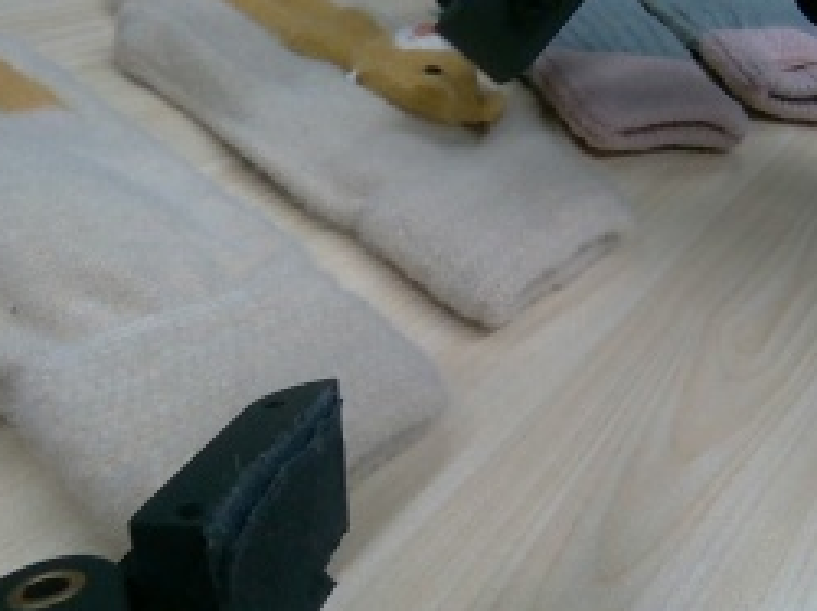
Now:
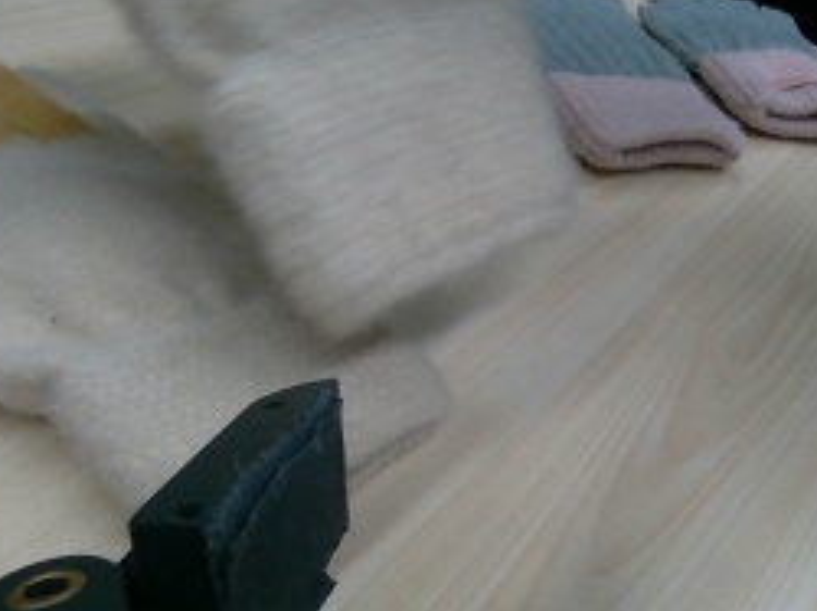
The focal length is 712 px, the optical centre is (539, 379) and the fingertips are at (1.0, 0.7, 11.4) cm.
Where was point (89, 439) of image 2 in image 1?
[54, 442]
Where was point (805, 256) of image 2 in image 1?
[810, 244]
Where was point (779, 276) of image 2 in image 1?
[784, 264]
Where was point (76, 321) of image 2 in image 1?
[39, 312]
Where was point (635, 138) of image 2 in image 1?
[637, 119]
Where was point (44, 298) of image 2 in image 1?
[2, 286]
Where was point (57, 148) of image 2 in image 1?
[19, 121]
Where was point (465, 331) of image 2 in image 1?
[460, 322]
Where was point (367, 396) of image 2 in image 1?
[359, 394]
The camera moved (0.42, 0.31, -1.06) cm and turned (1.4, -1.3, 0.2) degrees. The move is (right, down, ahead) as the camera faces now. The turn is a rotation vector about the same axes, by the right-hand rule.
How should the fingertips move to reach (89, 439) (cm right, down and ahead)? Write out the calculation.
In image 1: (54, 442)
Lens distortion: small
With the camera's turn undone = (54, 442) rotated by (-1.4, 1.3, -0.2) degrees = (76, 460)
Disparity in y = 460 - 439 = 21 px
Pixels from centre = 460 - 379 = 81 px
Depth = (focal length * move down - pixels from centre * move ahead) / disparity = (712 * 0.31 - 81 * (-1.06)) / 21 = (220.72 - (-85.86)) / 21 = 306.58 / 21 = 14.6 cm
Right of the camera = (x - centre x) * depth / focal length = (89 - 539) * 14.6 / 712 = -9.2 cm
Down from the camera = (y - centre y) * depth / focal length = (439 - 379) * 14.6 / 712 = 1.2 cm
From the fingertips = (right, down, depth) - fingertips = (-9.2, 1.2, 14.6) - (1.0, 0.7, 11.4) = (-10.2, 0.5, 3.2) cm
Between the fingers? no
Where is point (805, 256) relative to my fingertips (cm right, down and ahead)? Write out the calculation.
In image 1: (810, 244)
Lens distortion: small
With the camera's turn undone = (810, 244) rotated by (-1.4, 1.3, -0.2) degrees = (827, 260)
Disparity in x = 827 - 805 = 22 px
Pixels from centre = 827 - 539 = 288 px
Depth = (focal length * move right - pixels from centre * move ahead) / disparity = (712 * 0.42 - 288 * (-1.06)) / 22 = (299.04 - (-305.28)) / 22 = 604.32 / 22 = 27.5 cm
Right of the camera = (x - centre x) * depth / focal length = (805 - 539) * 27.5 / 712 = 10.3 cm
Down from the camera = (y - centre y) * depth / focal length = (256 - 379) * 27.5 / 712 = -4.8 cm
From the fingertips = (right, down, depth) - fingertips = (10.3, -4.8, 27.5) - (1.0, 0.7, 11.4) = (9.3, -5.5, 16.1) cm
Between the fingers? no
